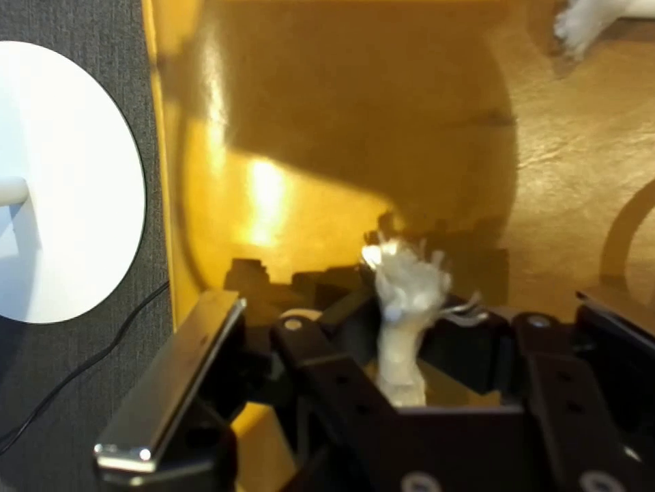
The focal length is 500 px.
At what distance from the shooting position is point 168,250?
0.184 meters

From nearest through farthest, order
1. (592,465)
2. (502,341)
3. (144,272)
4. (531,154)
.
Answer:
1. (592,465)
2. (502,341)
3. (531,154)
4. (144,272)

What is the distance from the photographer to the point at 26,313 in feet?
3.676

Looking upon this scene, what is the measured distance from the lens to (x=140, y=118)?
976 mm

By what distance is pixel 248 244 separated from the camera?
0.176 meters

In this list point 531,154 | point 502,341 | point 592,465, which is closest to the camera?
point 592,465

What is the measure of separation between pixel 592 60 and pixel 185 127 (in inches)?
5.09

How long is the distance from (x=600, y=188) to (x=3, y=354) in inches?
53.09

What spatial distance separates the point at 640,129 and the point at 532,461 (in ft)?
0.383

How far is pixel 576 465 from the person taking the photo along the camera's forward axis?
0.242 ft

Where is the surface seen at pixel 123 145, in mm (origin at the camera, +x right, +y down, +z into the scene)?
(-412, -203, 992)

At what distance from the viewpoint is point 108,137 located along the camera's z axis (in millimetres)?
996

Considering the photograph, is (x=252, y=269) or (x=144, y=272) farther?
(x=144, y=272)

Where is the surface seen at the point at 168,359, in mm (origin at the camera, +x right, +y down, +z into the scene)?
(-34, 25, 107)

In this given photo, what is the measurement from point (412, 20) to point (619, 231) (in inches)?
3.64

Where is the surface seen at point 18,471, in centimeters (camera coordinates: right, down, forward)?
(-77.1, 56.4, 121.4)

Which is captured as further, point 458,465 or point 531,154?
point 531,154

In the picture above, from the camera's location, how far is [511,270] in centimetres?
16.9

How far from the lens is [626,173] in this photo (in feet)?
0.517

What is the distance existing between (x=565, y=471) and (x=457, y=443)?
0.72 inches

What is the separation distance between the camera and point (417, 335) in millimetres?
145

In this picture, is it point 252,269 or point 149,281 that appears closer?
point 252,269

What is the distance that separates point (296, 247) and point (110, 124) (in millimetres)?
952
